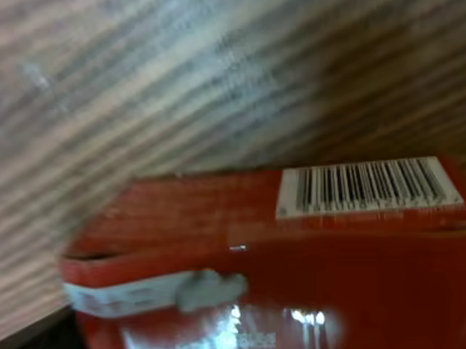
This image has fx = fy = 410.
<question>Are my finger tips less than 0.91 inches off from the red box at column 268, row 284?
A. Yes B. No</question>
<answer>B</answer>
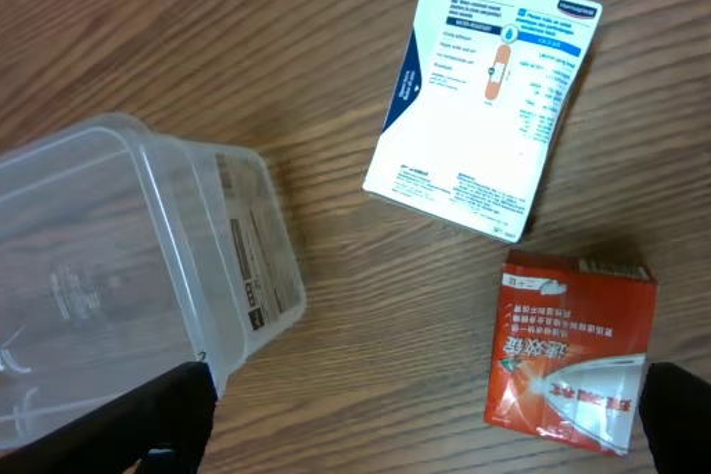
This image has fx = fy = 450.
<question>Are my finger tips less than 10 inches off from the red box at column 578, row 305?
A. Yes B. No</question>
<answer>A</answer>
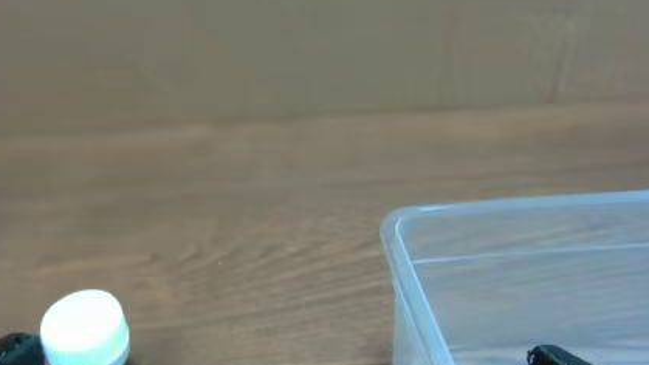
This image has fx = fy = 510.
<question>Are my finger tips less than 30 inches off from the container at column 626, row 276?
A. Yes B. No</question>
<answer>A</answer>
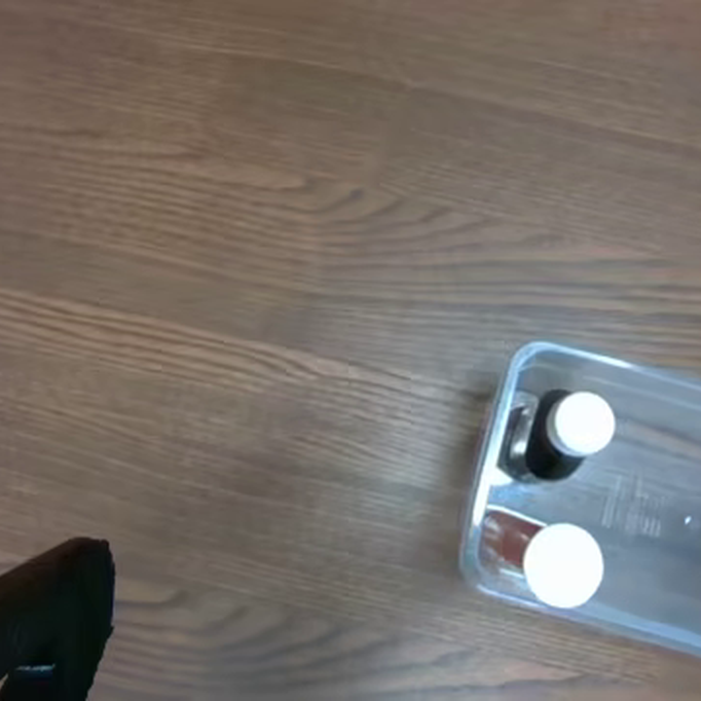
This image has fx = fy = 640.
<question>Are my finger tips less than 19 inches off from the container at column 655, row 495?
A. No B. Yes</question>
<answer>B</answer>
